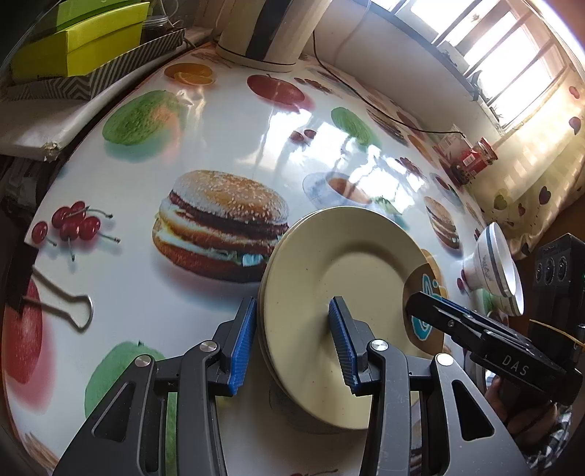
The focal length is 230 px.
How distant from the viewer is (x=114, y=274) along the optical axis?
0.341 ft

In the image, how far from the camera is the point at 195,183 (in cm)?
14.9

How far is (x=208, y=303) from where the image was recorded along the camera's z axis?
0.123 m

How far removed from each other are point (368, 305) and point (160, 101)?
265 millimetres

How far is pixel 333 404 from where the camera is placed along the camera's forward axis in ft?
0.309

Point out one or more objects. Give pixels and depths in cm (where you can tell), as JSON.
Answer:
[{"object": "red jar", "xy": [475, 161], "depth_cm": 37.0}, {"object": "blue band", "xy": [495, 271]}, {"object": "binder clip", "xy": [62, 311]}]

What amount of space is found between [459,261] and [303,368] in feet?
0.974

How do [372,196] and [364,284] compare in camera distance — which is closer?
[364,284]

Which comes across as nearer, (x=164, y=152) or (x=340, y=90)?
(x=164, y=152)

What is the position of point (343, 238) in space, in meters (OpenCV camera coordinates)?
(0.035, -0.004, 0.145)

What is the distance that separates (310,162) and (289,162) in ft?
0.081

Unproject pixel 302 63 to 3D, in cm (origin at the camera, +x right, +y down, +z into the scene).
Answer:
(2.5, -37.4, 35.1)

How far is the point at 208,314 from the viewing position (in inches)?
4.73

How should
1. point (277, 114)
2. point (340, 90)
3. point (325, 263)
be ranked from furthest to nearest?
point (340, 90) > point (277, 114) > point (325, 263)

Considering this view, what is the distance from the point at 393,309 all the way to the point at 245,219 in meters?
0.126

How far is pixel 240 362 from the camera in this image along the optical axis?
0.254 ft

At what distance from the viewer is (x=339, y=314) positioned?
0.338 ft

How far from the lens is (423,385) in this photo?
60 millimetres
